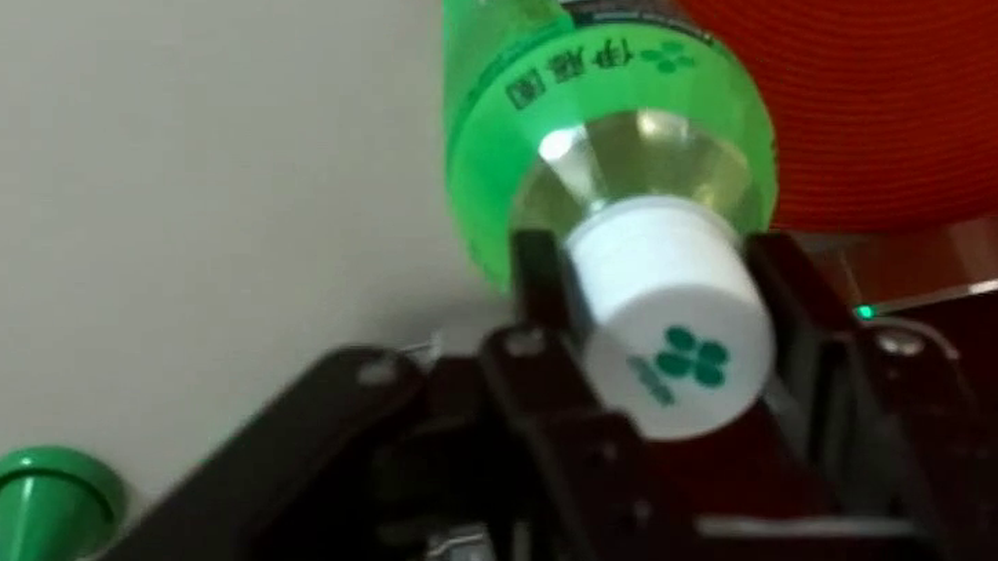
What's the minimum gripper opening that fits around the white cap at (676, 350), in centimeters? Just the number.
2.5
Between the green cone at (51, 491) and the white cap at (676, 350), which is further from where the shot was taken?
green cone
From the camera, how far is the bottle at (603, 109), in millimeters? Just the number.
187
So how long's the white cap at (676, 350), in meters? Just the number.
0.039
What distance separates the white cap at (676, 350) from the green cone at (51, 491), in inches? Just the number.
16.6
